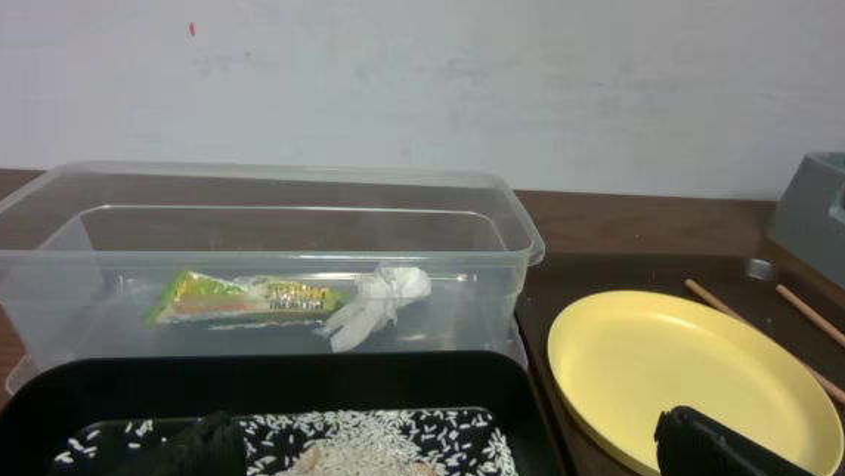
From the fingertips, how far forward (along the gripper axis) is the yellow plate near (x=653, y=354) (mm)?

Roughly 224 mm

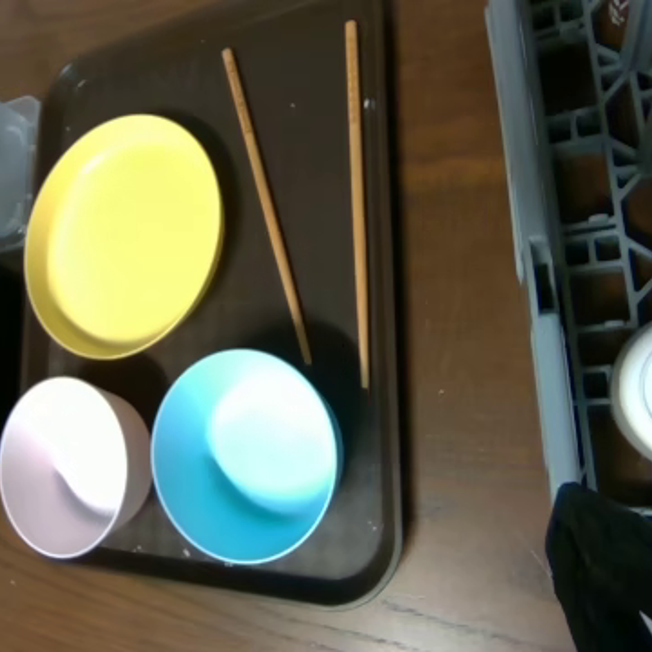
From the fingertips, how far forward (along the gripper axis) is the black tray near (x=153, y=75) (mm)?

Roughly 426 mm

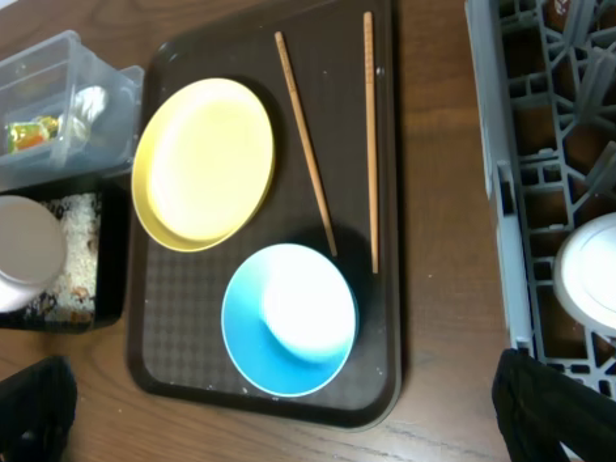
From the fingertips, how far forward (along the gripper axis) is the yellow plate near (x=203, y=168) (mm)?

Roughly 371 mm

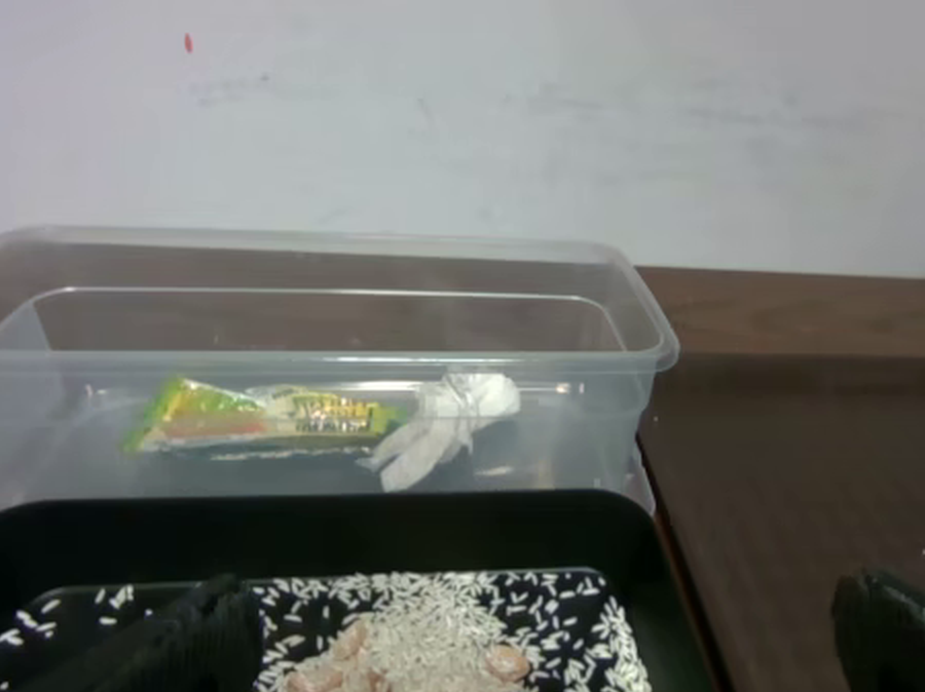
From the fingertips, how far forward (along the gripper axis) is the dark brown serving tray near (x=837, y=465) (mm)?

Roughly 253 mm

